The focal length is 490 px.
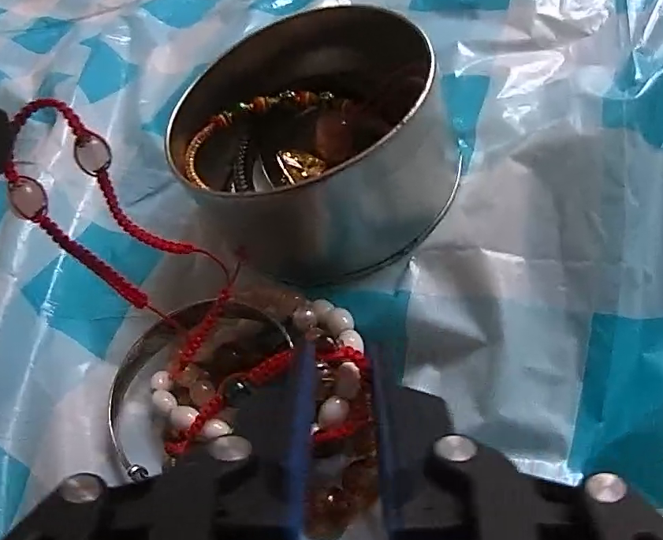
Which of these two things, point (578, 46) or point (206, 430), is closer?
point (206, 430)

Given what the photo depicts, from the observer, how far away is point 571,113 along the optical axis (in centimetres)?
13.6

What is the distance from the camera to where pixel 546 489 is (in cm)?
7.1

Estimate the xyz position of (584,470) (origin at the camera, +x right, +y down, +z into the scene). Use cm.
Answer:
(6.3, 5.2, 10.4)

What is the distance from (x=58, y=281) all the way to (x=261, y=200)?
4.78 inches

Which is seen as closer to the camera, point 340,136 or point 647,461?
point 647,461

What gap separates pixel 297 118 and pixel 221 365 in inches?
3.77

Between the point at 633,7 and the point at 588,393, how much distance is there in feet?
0.593

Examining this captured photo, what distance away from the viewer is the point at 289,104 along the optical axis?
181 millimetres

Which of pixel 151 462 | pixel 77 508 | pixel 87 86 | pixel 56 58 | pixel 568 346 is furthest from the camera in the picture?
pixel 56 58

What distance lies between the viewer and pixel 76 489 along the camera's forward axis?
65 millimetres

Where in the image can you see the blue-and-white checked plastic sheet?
(656,103)

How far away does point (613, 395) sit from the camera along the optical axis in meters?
0.109

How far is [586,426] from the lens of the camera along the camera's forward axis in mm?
109

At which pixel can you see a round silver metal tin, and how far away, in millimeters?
[340,223], 139 millimeters

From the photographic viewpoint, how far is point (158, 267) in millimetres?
190

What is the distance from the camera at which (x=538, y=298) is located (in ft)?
0.412

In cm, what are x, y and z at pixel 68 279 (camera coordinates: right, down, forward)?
(-11.7, 0.6, 19.3)

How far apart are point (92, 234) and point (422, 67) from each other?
0.538 ft

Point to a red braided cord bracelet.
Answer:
(88,214)
